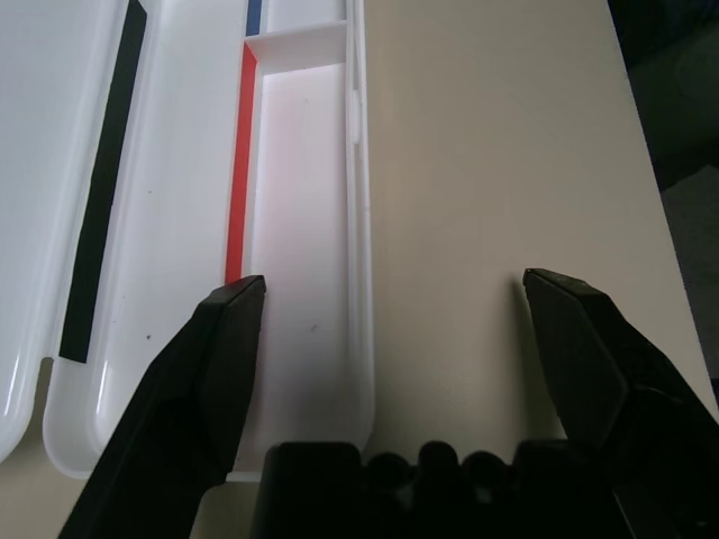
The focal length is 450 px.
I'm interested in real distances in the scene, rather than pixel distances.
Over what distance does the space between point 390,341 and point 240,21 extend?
0.128 m

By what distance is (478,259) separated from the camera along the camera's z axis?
132 mm

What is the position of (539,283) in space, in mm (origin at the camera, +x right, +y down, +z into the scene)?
(45, 3, 109)

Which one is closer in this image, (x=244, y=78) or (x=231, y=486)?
(x=231, y=486)

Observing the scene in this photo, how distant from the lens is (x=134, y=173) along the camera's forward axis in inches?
5.75

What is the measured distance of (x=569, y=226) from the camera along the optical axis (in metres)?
0.135

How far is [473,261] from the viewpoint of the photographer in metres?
0.132

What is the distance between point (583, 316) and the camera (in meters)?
0.090

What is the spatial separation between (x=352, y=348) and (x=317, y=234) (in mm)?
36

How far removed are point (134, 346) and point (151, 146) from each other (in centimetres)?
6.7

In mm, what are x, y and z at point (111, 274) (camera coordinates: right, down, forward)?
(-76, 1, 136)

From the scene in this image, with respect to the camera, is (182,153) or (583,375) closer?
(583,375)

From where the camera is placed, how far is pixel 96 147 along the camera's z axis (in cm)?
14.3

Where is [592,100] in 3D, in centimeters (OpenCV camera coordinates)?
(8.0, -5.8, 15.0)

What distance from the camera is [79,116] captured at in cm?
14.1

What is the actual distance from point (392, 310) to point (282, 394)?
0.126 feet

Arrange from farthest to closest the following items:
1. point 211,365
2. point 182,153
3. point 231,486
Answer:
point 182,153 → point 231,486 → point 211,365

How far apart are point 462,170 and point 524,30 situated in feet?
0.212

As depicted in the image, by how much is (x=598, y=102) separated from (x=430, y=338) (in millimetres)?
101

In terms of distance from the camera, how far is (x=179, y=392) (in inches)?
2.96

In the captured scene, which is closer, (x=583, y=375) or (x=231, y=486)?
(x=583, y=375)

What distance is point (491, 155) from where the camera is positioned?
0.144 metres

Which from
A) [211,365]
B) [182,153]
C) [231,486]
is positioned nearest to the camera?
[211,365]
